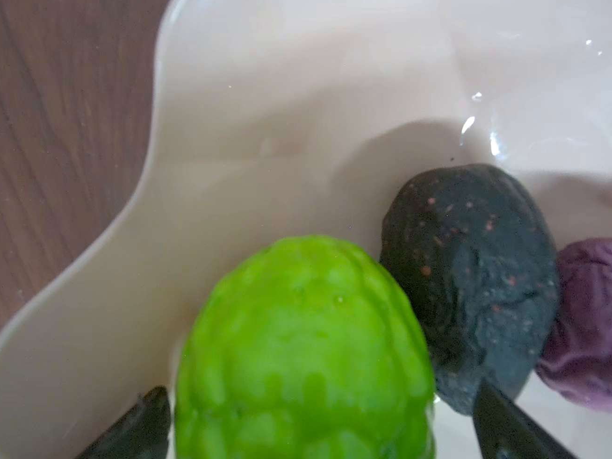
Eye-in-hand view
Q1. Reading the image from right to left, which do you come to first, the dark avocado or the bumpy green fruit at pixel (305, 341)?
A1. The dark avocado

Q2. If a visual-servo error is the dark avocado's pixel position minus the bumpy green fruit at pixel (305, 341)'s, does the x part of that error point right or left?
A2. Right

